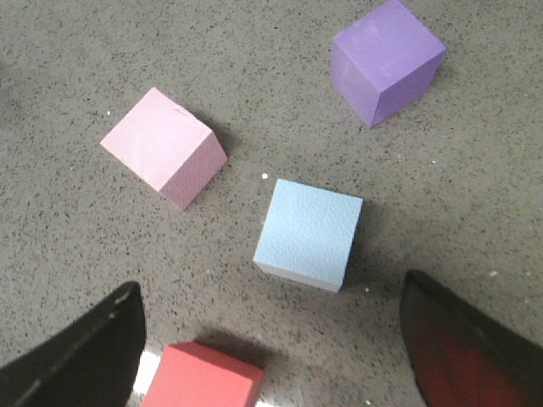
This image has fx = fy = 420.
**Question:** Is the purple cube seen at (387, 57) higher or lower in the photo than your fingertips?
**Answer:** higher

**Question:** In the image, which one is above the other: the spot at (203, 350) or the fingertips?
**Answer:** the fingertips

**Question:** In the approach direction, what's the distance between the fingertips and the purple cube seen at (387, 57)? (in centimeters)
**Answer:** 22.6

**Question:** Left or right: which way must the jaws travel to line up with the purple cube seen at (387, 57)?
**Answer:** right

